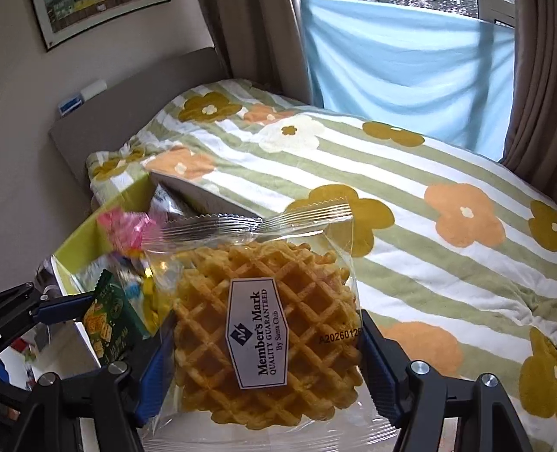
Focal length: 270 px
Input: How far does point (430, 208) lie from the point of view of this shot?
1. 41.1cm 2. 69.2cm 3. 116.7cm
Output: 2. 69.2cm
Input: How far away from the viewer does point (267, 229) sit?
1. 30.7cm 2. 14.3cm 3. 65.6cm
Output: 2. 14.3cm
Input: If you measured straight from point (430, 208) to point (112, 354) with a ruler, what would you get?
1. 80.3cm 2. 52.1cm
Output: 1. 80.3cm
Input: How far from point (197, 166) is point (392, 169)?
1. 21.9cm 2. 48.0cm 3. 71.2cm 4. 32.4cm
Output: 3. 71.2cm
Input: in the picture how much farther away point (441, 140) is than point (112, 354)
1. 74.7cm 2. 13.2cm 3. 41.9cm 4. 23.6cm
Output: 1. 74.7cm
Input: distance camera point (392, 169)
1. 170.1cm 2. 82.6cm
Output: 2. 82.6cm
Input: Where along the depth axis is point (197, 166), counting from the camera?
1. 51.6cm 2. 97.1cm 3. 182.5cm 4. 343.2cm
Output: 2. 97.1cm
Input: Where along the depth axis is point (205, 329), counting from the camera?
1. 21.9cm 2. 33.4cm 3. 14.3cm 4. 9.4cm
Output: 4. 9.4cm
